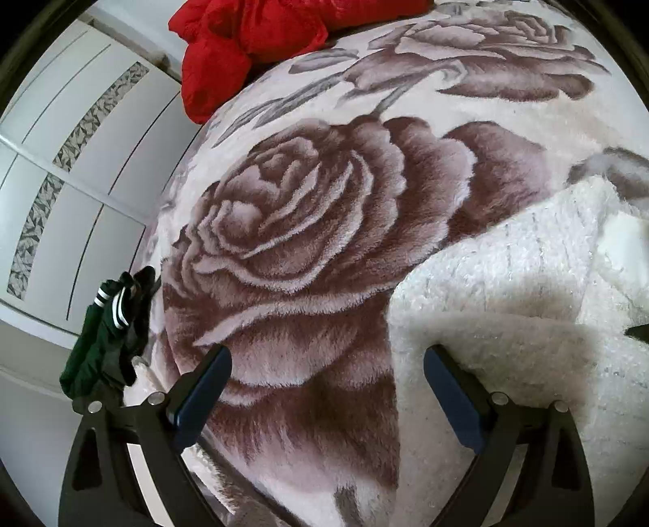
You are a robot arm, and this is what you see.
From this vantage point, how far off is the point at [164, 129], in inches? 41.0 in.
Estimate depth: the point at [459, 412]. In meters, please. 0.073 m.
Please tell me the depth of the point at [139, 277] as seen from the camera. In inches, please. 17.5 in.
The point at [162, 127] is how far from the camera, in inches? 40.5 in.
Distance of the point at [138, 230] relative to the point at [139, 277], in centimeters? 88.6 cm.
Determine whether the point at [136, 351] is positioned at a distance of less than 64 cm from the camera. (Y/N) Y.
